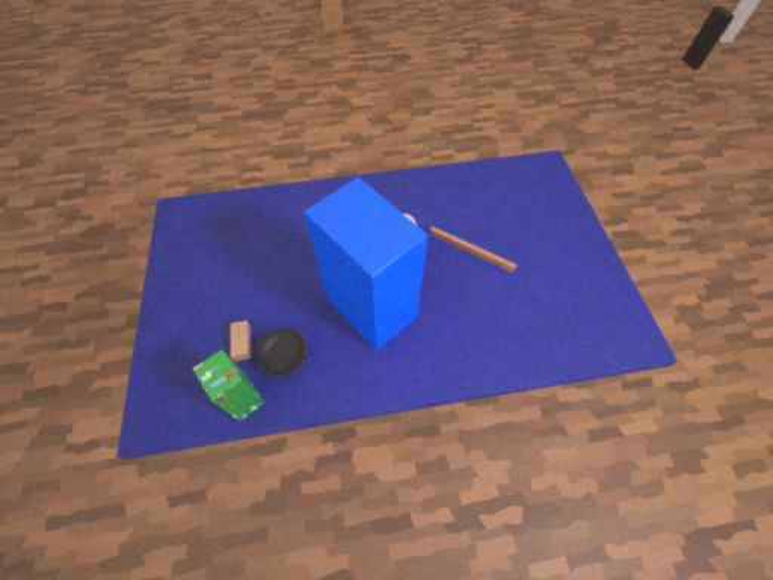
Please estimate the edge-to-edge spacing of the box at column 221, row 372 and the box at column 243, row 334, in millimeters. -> 31 mm.
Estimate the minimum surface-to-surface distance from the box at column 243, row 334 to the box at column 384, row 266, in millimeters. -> 144 mm.
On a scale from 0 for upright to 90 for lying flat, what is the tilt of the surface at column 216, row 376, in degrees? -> 90°.
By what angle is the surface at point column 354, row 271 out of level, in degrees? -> 89°.
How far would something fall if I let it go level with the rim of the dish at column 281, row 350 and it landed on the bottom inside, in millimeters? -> 20 mm.
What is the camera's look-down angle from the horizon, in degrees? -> 59°.
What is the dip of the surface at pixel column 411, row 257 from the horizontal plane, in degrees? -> 89°.
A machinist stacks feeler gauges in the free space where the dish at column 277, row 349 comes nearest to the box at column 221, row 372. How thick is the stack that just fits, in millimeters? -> 25 mm.
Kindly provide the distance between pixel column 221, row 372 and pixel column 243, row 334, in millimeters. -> 142 mm.
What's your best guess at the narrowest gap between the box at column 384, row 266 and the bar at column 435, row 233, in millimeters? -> 152 mm.
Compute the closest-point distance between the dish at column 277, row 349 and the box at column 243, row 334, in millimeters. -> 13 mm.
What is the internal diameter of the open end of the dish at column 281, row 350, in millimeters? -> 84 mm.
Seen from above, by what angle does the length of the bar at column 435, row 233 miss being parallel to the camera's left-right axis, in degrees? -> 31°.
